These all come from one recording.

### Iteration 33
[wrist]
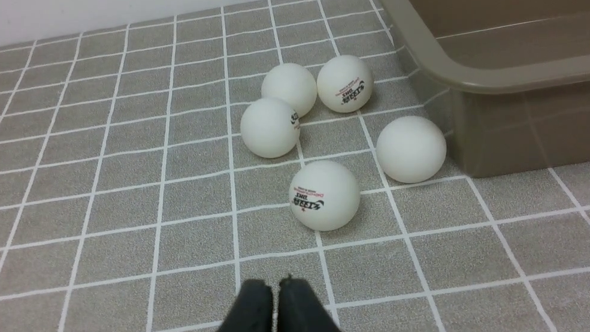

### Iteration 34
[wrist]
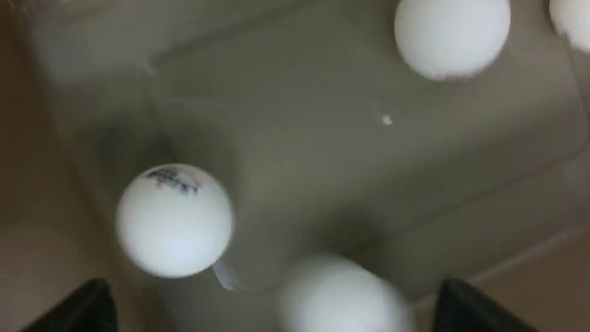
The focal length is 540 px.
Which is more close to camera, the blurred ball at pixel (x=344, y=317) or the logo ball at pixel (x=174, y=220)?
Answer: The logo ball.
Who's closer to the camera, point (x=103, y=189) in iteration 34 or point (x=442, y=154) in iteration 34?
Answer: Point (x=103, y=189) in iteration 34.
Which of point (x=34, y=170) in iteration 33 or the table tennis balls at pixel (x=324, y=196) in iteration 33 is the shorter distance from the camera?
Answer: The table tennis balls at pixel (x=324, y=196) in iteration 33.
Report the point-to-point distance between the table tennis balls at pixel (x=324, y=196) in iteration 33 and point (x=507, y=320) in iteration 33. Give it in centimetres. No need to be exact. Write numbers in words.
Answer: Eleven centimetres.
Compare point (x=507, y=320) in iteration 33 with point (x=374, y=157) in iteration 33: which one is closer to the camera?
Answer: Point (x=507, y=320) in iteration 33.
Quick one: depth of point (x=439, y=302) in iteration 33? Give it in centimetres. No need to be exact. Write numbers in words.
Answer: Twenty-seven centimetres.
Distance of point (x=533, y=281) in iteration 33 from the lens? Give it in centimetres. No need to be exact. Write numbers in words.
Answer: Twenty-eight centimetres.
